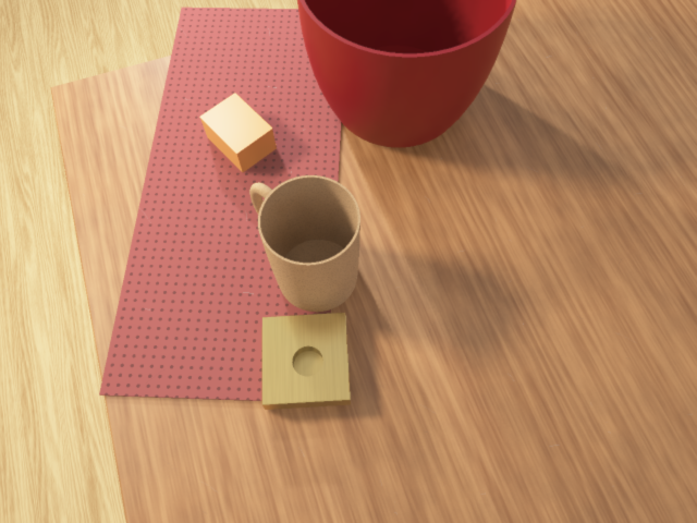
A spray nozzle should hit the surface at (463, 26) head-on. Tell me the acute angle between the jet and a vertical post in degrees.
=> 77
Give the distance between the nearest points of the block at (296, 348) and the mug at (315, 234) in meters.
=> 0.009
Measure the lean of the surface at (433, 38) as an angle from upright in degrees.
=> 21
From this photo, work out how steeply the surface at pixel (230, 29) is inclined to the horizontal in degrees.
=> 0
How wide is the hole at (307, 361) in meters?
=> 0.027
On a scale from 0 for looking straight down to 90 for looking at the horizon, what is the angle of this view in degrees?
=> 25
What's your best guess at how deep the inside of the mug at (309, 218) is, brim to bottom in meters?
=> 0.107
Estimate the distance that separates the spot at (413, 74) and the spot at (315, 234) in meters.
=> 0.177
